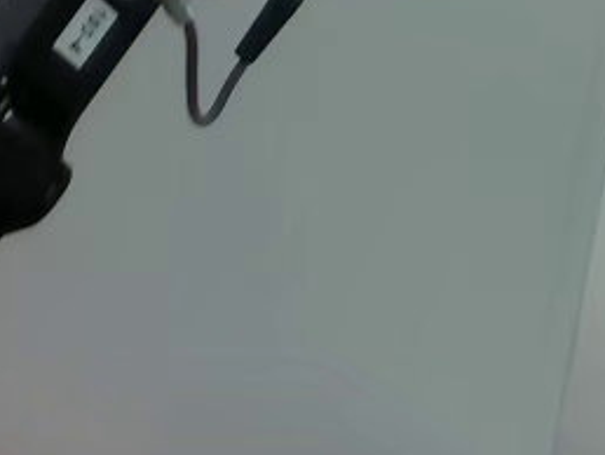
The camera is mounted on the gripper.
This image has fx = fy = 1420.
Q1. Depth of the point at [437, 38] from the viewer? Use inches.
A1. It's roughly 33 inches from the lens.

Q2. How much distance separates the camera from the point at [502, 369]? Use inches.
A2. Looks like 33 inches.

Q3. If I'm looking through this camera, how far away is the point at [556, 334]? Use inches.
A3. It's 32 inches away.

